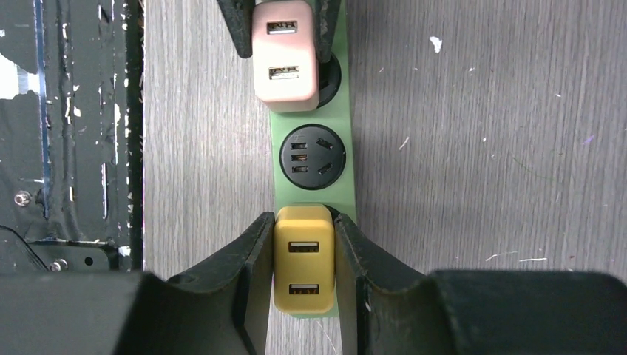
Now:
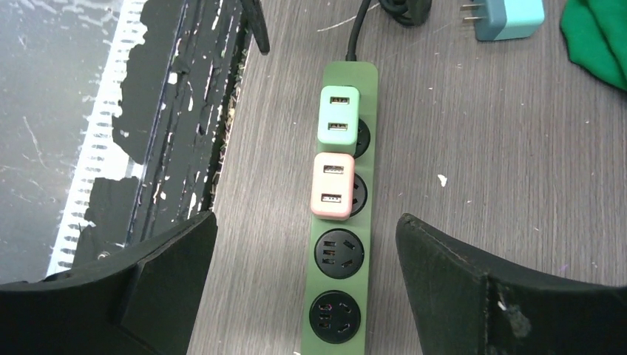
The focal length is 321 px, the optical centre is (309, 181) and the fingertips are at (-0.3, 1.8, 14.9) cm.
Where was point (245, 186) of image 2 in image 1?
[179, 86]
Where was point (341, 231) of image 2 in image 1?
[311, 127]
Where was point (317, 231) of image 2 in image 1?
[280, 131]
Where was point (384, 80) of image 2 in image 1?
out of view
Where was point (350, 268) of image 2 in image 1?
[329, 174]
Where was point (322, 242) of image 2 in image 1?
[289, 145]
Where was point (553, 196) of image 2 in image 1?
[584, 47]
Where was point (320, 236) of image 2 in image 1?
[285, 138]
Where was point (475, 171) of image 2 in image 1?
[480, 25]
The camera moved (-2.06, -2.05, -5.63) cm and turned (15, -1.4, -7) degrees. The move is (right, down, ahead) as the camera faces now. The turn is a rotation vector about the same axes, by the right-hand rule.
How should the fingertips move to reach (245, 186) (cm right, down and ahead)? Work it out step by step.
Same point in image 1: (179, 86)
Lens distortion: small
Corrected for the turn = (179, 86) rotated by (-15, 1.4, 7) degrees = (201, 159)
Shift in x = 201 - 245 = -44 px
Pixels from centre = 201 - 309 = -108 px
Depth = (focal length * move right - pixels from centre * move ahead) / shift = (321 * (-2.06) - (-108) * (-5.63)) / (-44) = (-661.26 - 608.04) / (-44) = -1269.3 / (-44) = 28.8 cm
Right of the camera = (x - centre x) * depth / focal length = (245 - 309) * 28.8 / 321 = -5.7 cm
Down from the camera = (y - centre y) * depth / focal length = (186 - 181) * 28.8 / 321 = 0.4 cm
From the fingertips = (right, down, depth) - fingertips = (-5.7, 0.4, 28.8) - (-0.3, 1.8, 14.9) = (-5.4, -1.4, 13.9) cm
Is that point where the fingertips would close? no
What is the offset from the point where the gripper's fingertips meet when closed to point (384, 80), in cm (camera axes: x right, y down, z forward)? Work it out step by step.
Same point in image 1: out of view, so can't triangulate
Depth by eye: about 28.8 cm
Right of the camera = (x - centre x) * depth / focal length = (384 - 309) * 28.8 / 321 = 6.7 cm
Down from the camera = (y - centre y) * depth / focal length = (80 - 181) * 28.8 / 321 = -9.1 cm
From the fingertips = (right, down, depth) - fingertips = (6.7, -9.1, 28.8) - (-0.3, 1.8, 14.9) = (7.0, -10.9, 13.9) cm
Is that point where the fingertips would close? no
